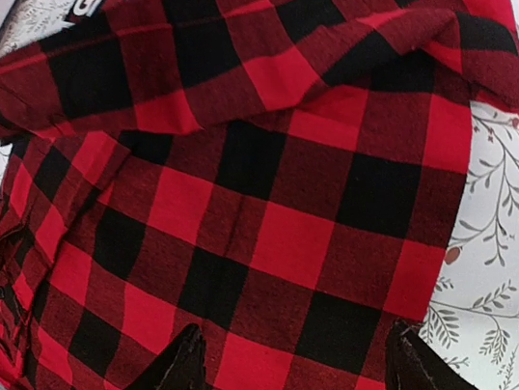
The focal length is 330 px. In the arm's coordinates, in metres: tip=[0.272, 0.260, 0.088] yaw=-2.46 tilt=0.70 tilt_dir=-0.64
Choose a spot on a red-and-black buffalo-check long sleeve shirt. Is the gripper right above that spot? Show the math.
Red-and-black buffalo-check long sleeve shirt: at (240, 159)
Spot straight below the gripper: (324, 300)
Offset right in the image ≈ -0.047 m
Offset up in the image ≈ 0.080 m
Image right, in the arm's axes = (cos(yaw), sin(yaw)) = (cos(-2.46), sin(-2.46)) = (-0.777, -0.630)
Image up, in the arm's axes = (-sin(yaw), cos(yaw)) = (0.630, -0.777)
Move = offset right × image right + offset up × image up = -0.047 × (-0.777, -0.630) + 0.080 × (0.630, -0.777) = (0.087, -0.033) m
New position = tip + move = (0.272, 0.260) + (0.087, -0.033) = (0.359, 0.227) m
Length of the move = √(0.087² + (-0.033)²) = 0.093 m
Lined up (within 0.02 m)? 0.093 ≥ 0.02, so no
